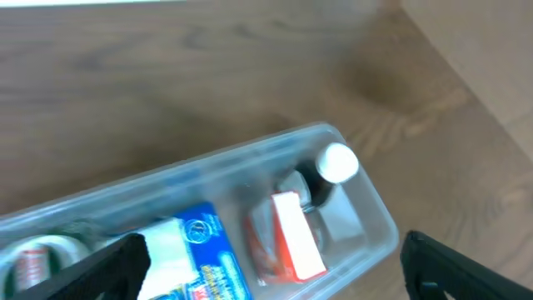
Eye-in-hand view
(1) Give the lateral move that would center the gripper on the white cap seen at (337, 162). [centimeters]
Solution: 6.0 centimeters right
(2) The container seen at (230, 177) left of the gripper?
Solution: yes
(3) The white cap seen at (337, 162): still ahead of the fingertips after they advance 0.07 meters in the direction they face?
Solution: yes
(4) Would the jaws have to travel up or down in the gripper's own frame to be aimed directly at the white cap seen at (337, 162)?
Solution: down
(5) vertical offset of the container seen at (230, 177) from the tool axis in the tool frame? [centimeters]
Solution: 7.9 centimeters down
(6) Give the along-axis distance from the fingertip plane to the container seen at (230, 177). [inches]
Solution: 6.8 inches
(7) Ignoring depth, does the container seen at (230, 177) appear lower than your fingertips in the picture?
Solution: no
